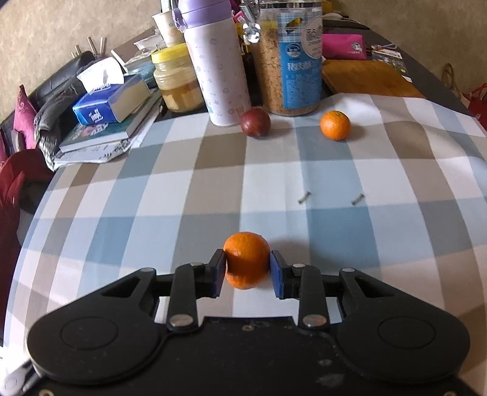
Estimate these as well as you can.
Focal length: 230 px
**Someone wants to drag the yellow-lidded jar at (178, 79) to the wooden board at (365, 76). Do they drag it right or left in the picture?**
right

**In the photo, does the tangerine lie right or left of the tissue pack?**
right

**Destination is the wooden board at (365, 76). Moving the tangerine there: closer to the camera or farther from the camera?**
farther

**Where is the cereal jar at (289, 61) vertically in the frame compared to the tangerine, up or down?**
up

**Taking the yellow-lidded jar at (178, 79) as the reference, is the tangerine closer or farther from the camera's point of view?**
closer

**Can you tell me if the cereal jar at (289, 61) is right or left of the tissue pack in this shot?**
right

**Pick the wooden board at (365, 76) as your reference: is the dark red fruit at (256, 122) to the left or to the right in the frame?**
left

